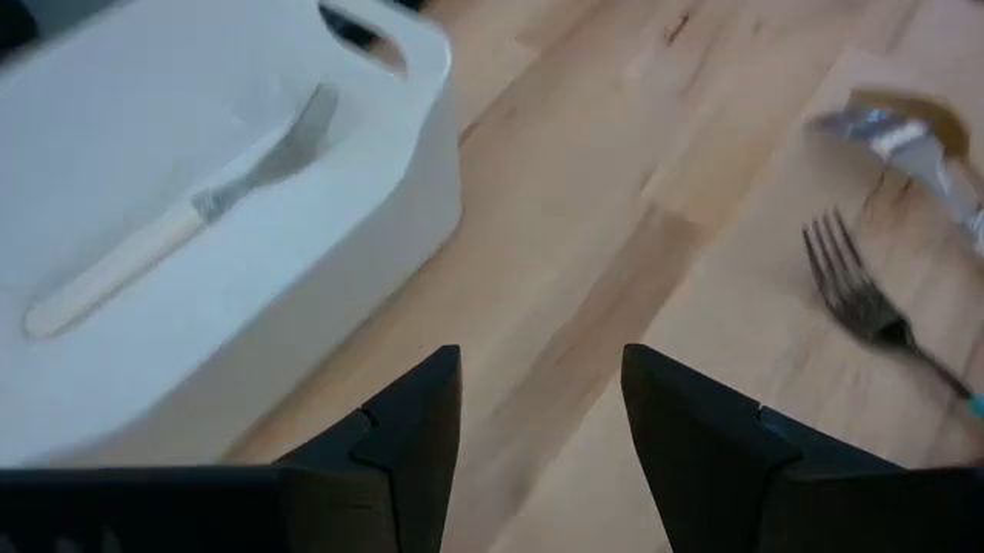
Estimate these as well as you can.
* **lateral and vertical fingertip move to the white bin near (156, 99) (millimetres; count right and up as positive):** -160, 57
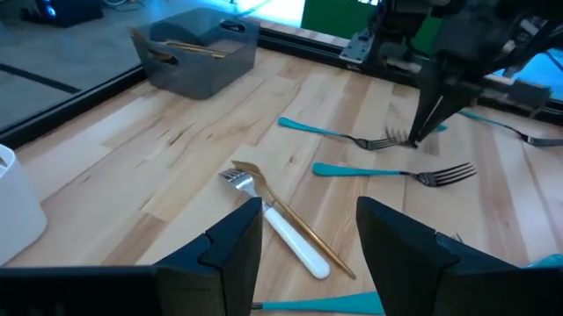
* **lateral and vertical fingertip move to the dark grey plastic bin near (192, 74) (millimetres; positive means right and up):** -151, 32
